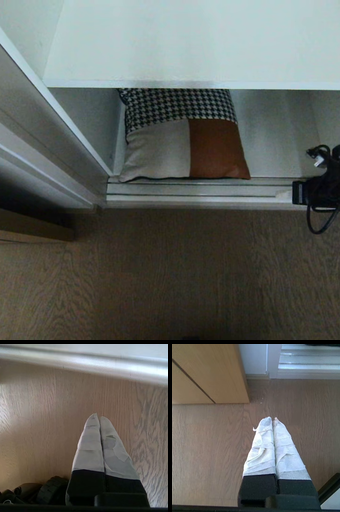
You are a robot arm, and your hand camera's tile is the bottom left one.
the spot at (132, 428) vs the track at (120, 365) farther	spot at (132, 428)
distance from camera to the spot at (58, 422) (m)	0.50
farther one between the spot at (67, 392) and the spot at (122, 357)	spot at (67, 392)
depth to the spot at (68, 474) (m)	0.57
